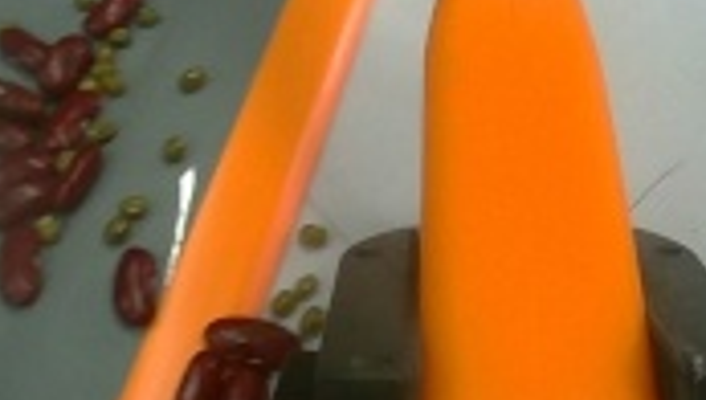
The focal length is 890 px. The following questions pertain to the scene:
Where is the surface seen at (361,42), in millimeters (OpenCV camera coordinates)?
(2, -35, 200)

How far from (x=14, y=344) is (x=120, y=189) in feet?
0.12

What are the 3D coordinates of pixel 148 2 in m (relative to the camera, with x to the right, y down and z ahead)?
(-0.046, -0.045, 0.210)

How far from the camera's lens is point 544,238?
9.1cm

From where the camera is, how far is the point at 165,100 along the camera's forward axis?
19.3 cm

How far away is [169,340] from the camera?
15.4 cm

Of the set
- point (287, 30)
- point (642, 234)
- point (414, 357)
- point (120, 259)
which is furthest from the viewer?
point (287, 30)

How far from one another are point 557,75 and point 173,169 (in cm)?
9.6

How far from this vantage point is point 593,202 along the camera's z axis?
0.09 metres

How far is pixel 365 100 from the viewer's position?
0.19 metres

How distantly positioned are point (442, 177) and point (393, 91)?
9.5cm

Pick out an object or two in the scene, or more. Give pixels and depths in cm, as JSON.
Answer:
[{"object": "small green beans", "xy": [120, 71], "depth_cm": 19.9}, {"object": "orange brush handle", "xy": [528, 173], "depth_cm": 9.6}]

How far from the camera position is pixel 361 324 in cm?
8.5

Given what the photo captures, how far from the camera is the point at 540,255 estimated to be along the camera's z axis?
0.09 meters

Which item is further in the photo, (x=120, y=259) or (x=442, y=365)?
(x=120, y=259)

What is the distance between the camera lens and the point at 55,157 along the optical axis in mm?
187

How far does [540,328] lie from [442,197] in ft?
0.07

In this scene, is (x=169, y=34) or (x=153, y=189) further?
(x=169, y=34)
